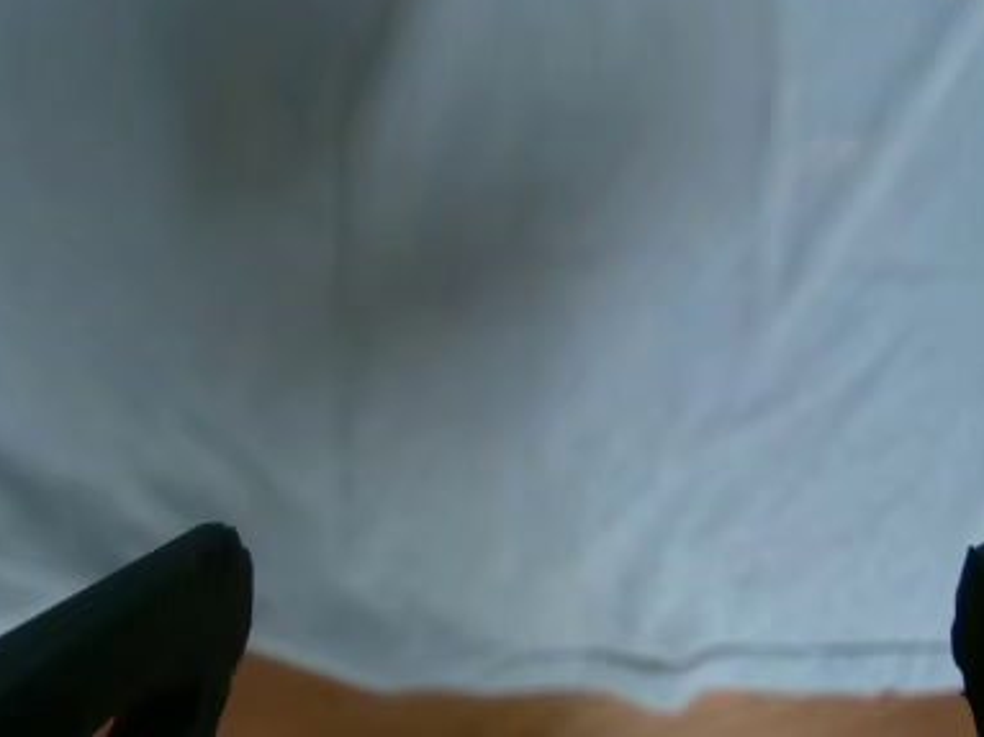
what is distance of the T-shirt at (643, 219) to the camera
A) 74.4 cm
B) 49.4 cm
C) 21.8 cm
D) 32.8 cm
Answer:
C
